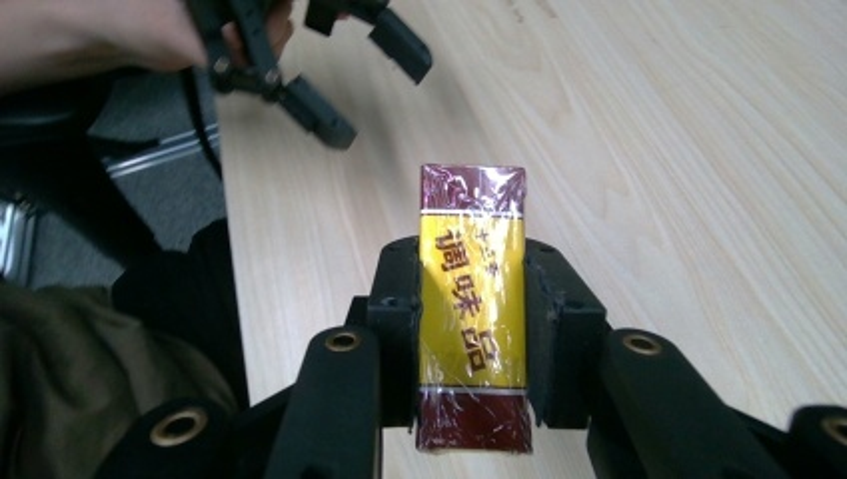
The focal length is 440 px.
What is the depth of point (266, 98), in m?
0.220
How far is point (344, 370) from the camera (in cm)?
6.3
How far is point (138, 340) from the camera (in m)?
0.322
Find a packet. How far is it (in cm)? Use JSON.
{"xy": [472, 354], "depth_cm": 8.9}
